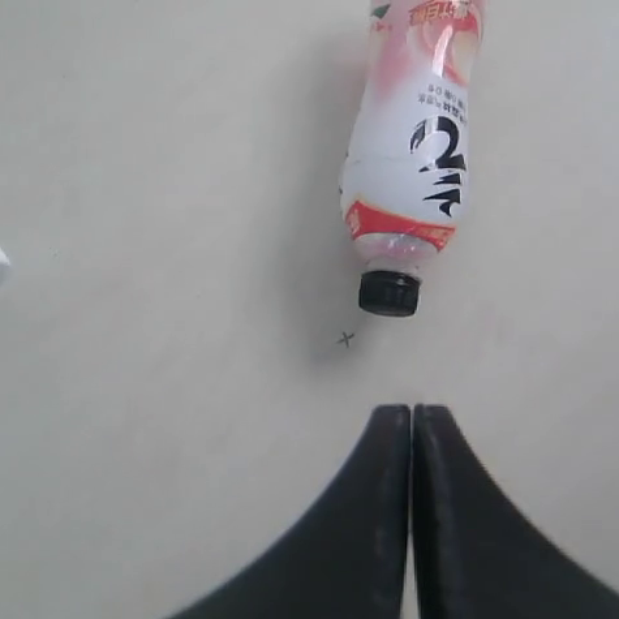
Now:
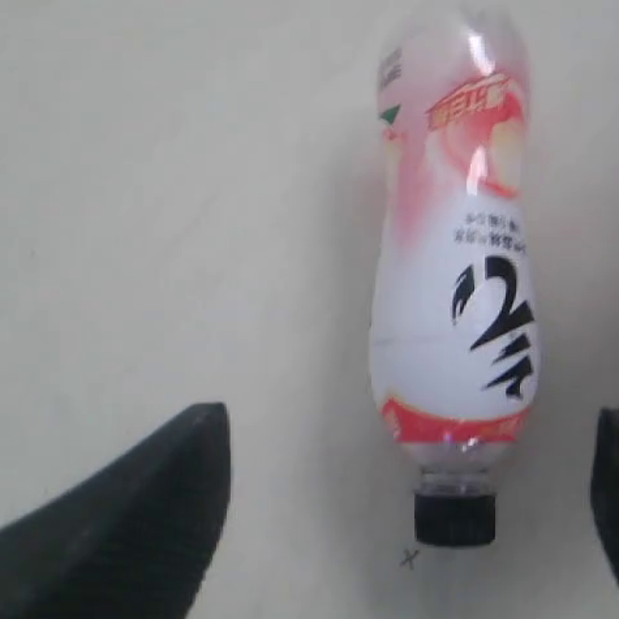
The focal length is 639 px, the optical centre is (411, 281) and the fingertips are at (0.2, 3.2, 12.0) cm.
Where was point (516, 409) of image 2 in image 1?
[445, 223]
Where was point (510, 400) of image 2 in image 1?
[442, 214]
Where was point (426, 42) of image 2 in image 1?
out of view
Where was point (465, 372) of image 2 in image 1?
[414, 185]
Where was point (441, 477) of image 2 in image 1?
[384, 265]
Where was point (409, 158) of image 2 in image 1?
[392, 42]
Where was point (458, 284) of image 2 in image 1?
[416, 128]
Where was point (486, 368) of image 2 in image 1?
[429, 186]
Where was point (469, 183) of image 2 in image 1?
[434, 64]
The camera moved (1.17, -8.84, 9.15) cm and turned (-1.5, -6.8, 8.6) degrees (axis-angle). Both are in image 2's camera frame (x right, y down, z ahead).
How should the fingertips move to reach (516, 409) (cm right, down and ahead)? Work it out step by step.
In image 1: (445, 223)
Lens distortion: small
Corrected for the turn = (445, 223) rotated by (1.5, 6.8, -8.6) degrees = (511, 195)
Parallax in y = 195 − 409 = -214 px
Pixels from centre = 195 − 281 = -86 px
Depth = (focal length × move down − pixels from centre × move ahead) / parallax = (639 × (-8.84) − (-86) × 9.15) / (-214) = (-5648.76 − (-786.9)) / (-214) = -4861.86 / (-214) = 22.7 cm
Right of the camera = (x − centre x) × depth / focal length = (516 − 411) × 22.7 / 639 = 3.7 cm
Down from the camera = (y − centre y) × depth / focal length = (409 − 281) × 22.7 / 639 = 4.5 cm
Offset = (right, down, depth) − fingertips = (3.7, 4.5, 22.7) − (0.2, 3.2, 12.0) = (3.5, 1.3, 10.7) cm
If I closed now, would that point be between the fingertips? no
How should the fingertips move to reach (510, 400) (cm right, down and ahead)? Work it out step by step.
In image 1: (442, 214)
Lens distortion: small
Corrected for the turn = (442, 214) rotated by (1.5, 6.8, -8.6) degrees = (507, 186)
Parallax in y = 186 − 400 = -214 px
Pixels from centre = 186 − 281 = -95 px
Depth = (focal length × move down − pixels from centre × move ahead) / parallax = (639 × (-8.84) − (-95) × 9.15) / (-214) = (-5648.76 − (-869.25)) / (-214) = -4779.51 / (-214) = 22.3 cm
Right of the camera = (x − centre x) × depth / focal length = (510 − 411) × 22.3 / 639 = 3.5 cm
Down from the camera = (y − centre y) × depth / focal length = (400 − 281) × 22.3 / 639 = 4.2 cm
Offset = (right, down, depth) − fingertips = (3.5, 4.2, 22.3) − (0.2, 3.2, 12.0) = (3.3, 1.0, 10.3) cm
If I closed now, would that point be between the fingertips? no
